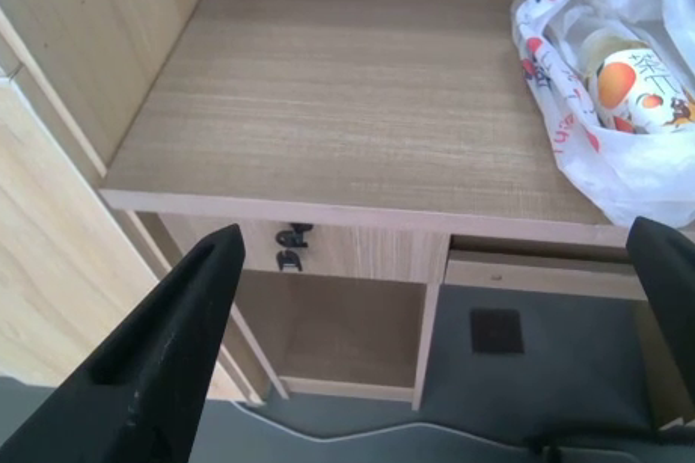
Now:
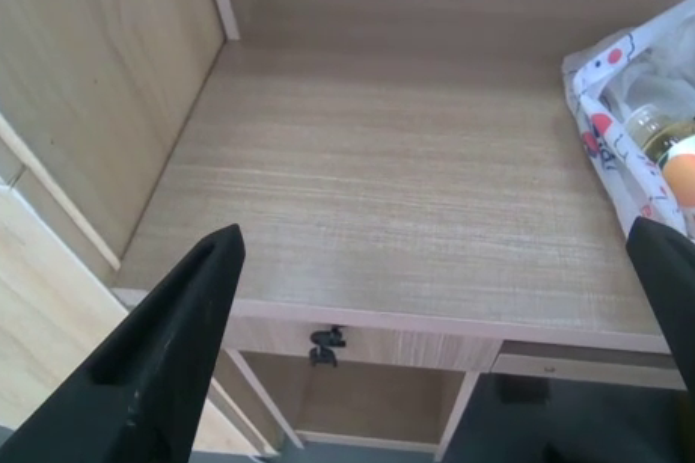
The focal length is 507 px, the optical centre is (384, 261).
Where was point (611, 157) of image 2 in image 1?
[544, 77]
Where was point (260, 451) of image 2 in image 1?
[245, 397]
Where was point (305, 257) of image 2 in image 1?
[270, 164]
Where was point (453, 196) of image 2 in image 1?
[404, 116]
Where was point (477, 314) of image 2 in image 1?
[419, 207]
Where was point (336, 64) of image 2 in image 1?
[305, 10]
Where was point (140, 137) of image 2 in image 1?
[125, 62]
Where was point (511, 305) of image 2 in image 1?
[450, 200]
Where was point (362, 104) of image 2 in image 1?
[327, 43]
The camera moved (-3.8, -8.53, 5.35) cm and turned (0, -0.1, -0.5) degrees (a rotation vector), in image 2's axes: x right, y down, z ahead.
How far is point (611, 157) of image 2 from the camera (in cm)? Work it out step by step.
In image 1: (544, 77)
Lens distortion: small
Without the rotation = (544, 77) rotated by (0, 0.1, 0.5) degrees = (547, 78)
Shift in y = 78 - 157 = -79 px
Pixels from centre = 78 - 261 = -183 px
Depth = (focal length × move down - pixels from centre × move ahead) / shift = (507 × (-8.53) - (-183) × 5.35) / (-79) = (-4324.71 - (-979.05)) / (-79) = -3345.66 / (-79) = 42.4 cm
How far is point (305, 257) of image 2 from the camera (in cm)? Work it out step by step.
In image 1: (270, 164)
Lens distortion: small
Without the rotation = (270, 164) rotated by (0, 0.1, 0.5) degrees = (272, 163)
Shift in y = 163 - 257 = -94 px
Pixels from centre = 163 - 261 = -98 px
Depth = (focal length × move down - pixels from centre × move ahead) / shift = (507 × (-8.53) - (-98) × 5.35) / (-94) = (-4324.71 - (-524.3)) / (-94) = -3800.41 / (-94) = 40.4 cm
